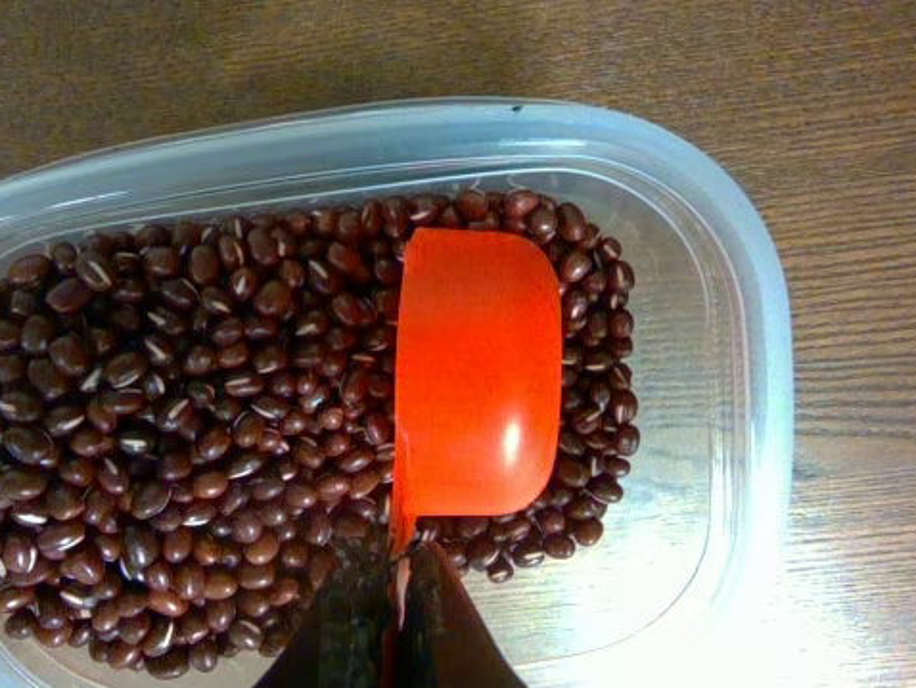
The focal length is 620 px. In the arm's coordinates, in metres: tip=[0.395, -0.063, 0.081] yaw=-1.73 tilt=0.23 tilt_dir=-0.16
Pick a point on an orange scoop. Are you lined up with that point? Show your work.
Orange scoop: pixel (478, 345)
Spot straight below the gripper: (402, 506)
Error right in the picture ≈ 0.013 m
Error up in the picture ≈ 0.030 m
Picture right, in the arm's axes = (cos(yaw), sin(yaw)) = (cos(-1.73), sin(-1.73)) = (-0.159, -0.987)
Picture up, in the arm's axes = (-sin(yaw), cos(yaw)) = (0.987, -0.159)
Move = error right * picture right + error up * picture up = 0.013 * (-0.159, -0.987) + 0.030 * (0.987, -0.159) = (0.028, -0.018) m
Target = tip + move = (0.395, -0.063) + (0.028, -0.018) = (0.423, -0.081) m
Length of the move = sqrt(0.028^2 + (-0.018)^2) = 0.033 m
Lined up (within 0.02 m)? 0.033 >= 0.02, so no
